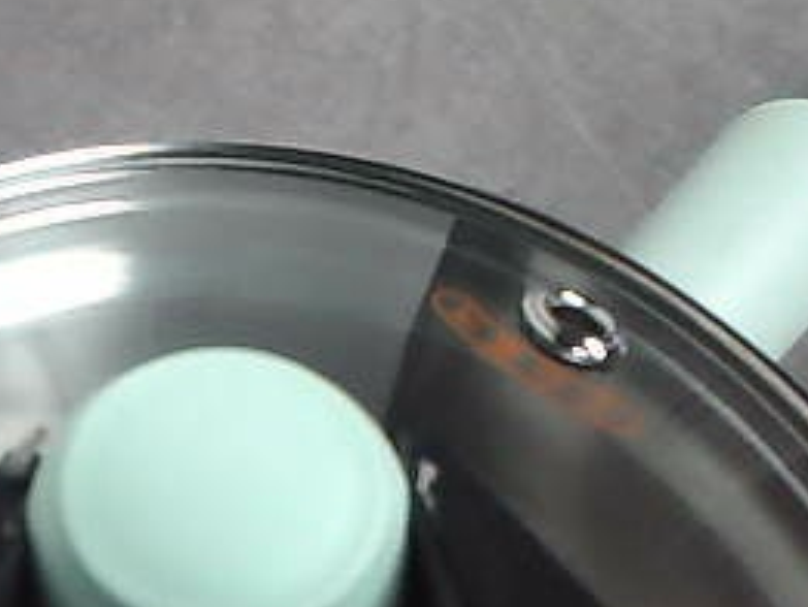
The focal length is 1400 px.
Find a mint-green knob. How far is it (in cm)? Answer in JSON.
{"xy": [215, 512], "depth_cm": 10.2}
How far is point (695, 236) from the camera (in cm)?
22.3
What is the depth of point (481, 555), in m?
0.097
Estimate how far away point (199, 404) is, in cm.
11.0
